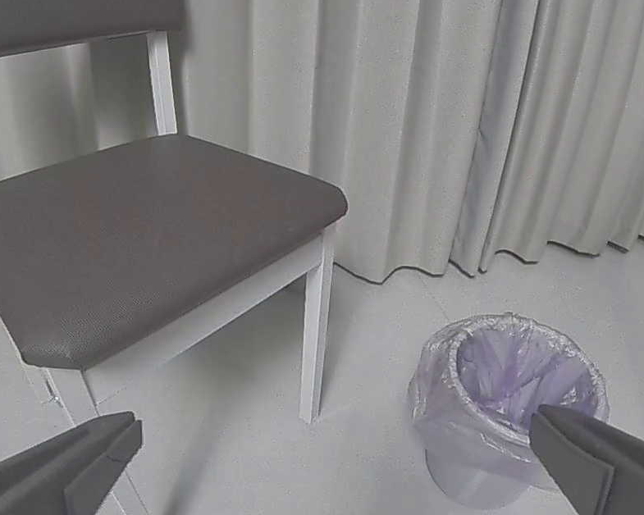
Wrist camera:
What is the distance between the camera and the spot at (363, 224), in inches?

The camera is 39.6 in from the spot at (363, 224).

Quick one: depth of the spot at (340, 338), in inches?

36.1 in, roughly.

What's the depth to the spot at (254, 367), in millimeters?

Roughly 828 mm.

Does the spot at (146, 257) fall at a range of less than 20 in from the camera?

yep

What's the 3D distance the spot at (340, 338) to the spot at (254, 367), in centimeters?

About 20.0 cm apart.

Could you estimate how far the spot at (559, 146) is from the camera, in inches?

Somewhere near 38.8 in.

